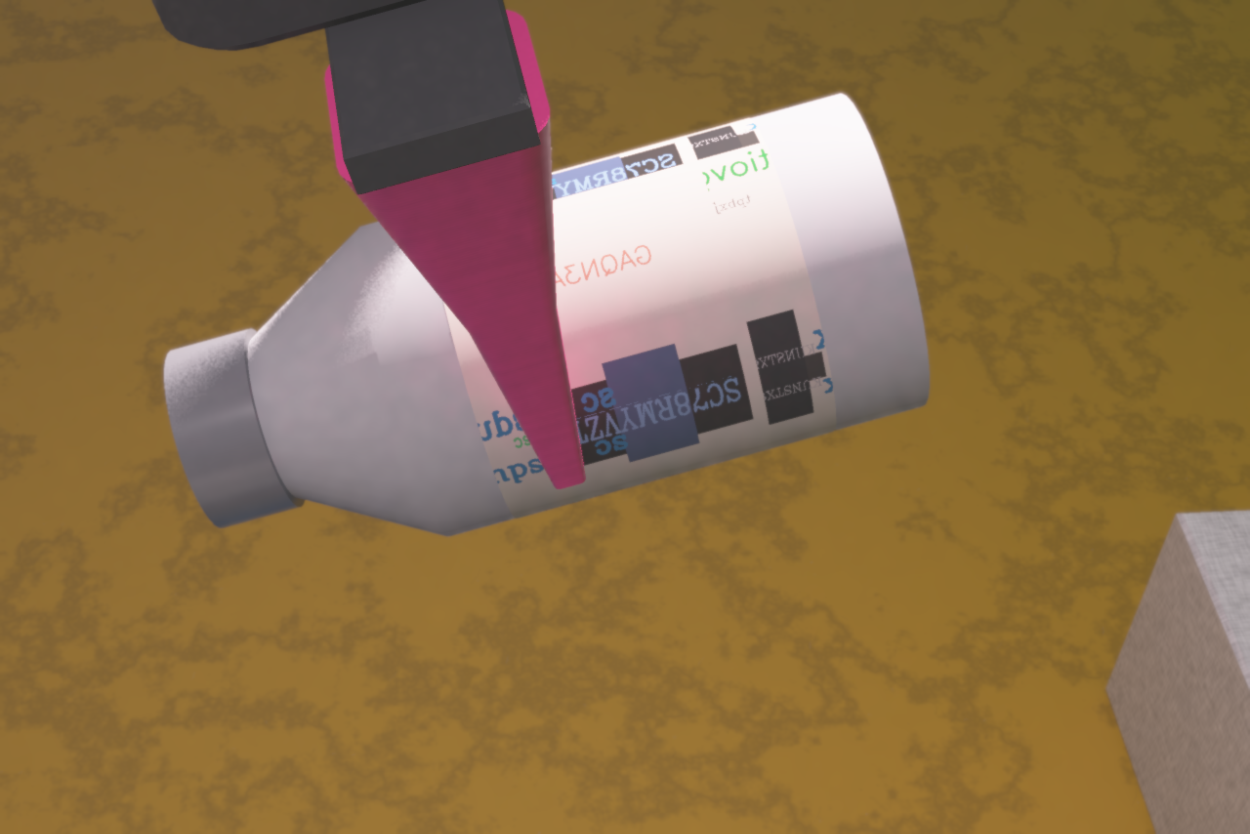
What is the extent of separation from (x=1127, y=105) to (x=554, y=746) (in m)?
1.281

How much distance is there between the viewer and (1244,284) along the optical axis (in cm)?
212.2

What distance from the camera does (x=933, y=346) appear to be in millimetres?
2020

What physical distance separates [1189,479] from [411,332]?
1750mm

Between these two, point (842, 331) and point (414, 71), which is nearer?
point (414, 71)

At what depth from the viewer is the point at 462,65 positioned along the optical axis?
190 mm

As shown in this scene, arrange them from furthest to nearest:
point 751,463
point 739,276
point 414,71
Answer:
point 751,463
point 739,276
point 414,71

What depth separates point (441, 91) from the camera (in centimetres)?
18.8

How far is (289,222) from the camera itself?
6.965 ft

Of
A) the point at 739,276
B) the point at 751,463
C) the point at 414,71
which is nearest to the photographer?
the point at 414,71

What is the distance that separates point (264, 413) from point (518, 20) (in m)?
0.092

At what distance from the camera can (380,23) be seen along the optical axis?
198mm

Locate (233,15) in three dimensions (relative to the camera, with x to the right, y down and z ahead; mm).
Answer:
(-43, -44, 193)

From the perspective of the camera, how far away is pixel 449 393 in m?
0.260

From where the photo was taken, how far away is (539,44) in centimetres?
241.4

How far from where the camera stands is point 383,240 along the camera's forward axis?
0.888 feet

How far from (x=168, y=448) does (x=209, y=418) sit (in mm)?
1636

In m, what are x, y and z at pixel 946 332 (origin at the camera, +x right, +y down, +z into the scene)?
(0.371, -0.097, 2.037)

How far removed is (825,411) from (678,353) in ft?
0.089

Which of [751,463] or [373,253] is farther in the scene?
[751,463]

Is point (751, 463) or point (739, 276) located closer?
point (739, 276)

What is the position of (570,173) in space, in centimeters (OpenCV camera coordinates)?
(-0.8, -3.8, 27.6)
